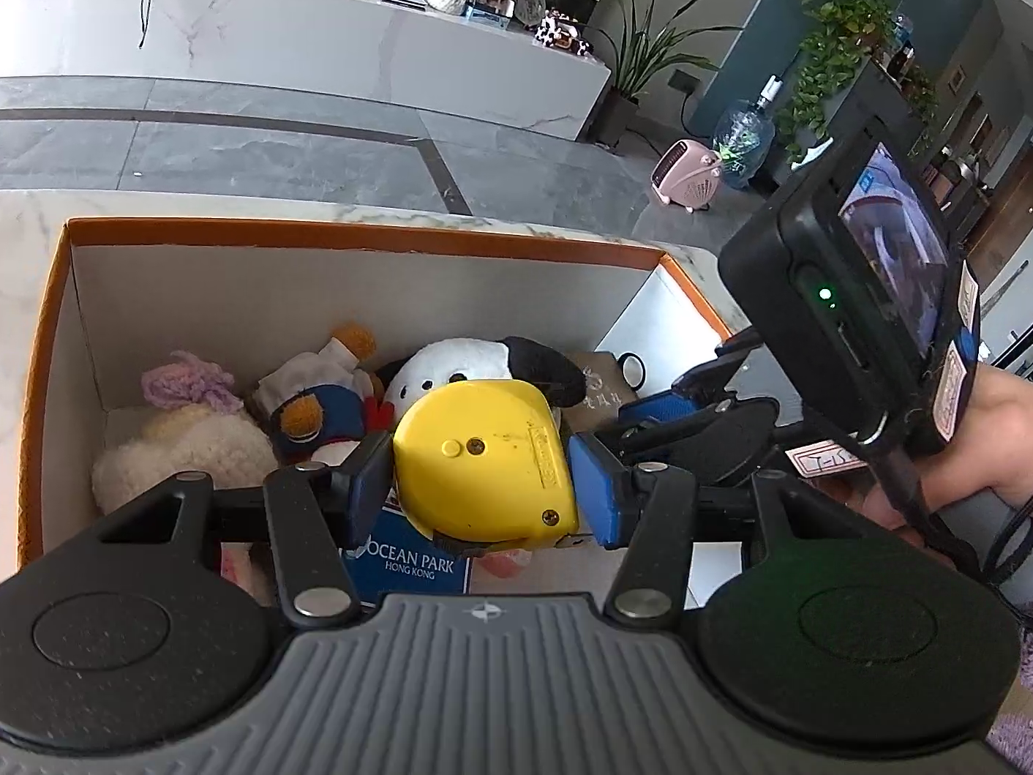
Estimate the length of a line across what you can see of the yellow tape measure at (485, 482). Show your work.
Physical size ~ 4.7 cm
Edges: (477, 379), (491, 549)
Size in the image = sqrt((491 - 477)**2 + (549 - 379)**2) = 171 px
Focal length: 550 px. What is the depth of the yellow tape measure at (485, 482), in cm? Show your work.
Distance from the camera = focal length * physical size / size in the image = 550 * 4.7 / 171 = 15.1 cm
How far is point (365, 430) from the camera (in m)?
0.22
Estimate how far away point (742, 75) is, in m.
2.18
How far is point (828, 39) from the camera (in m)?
1.99
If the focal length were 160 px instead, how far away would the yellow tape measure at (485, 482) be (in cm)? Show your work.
Distance from the camera = focal length * physical size / size in the image = 160 * 4.7 / 171 = 4.4 cm
